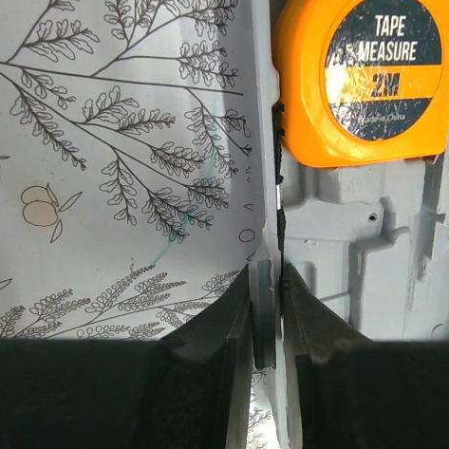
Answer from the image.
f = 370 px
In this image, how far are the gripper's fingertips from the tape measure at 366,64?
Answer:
3.3 inches from the fingertips.
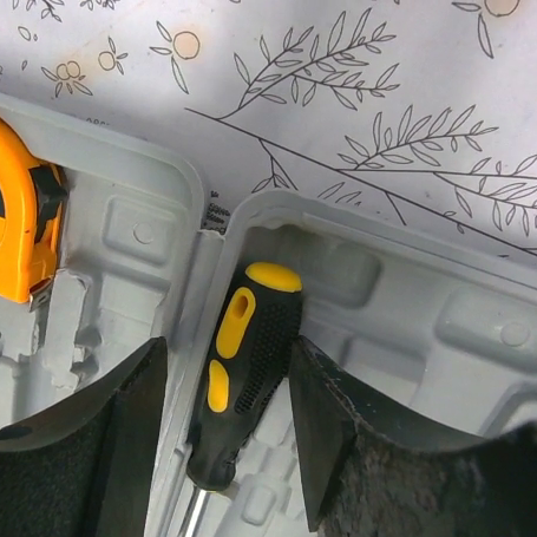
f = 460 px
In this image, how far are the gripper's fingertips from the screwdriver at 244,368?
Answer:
0.4 inches from the fingertips.
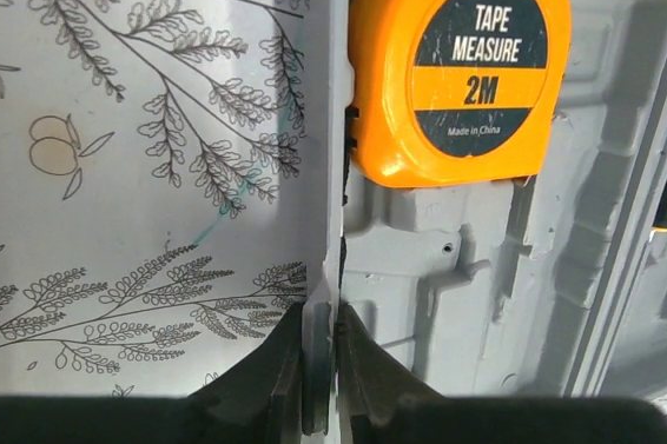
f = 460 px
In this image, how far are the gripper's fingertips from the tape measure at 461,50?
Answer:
3.4 inches from the fingertips.
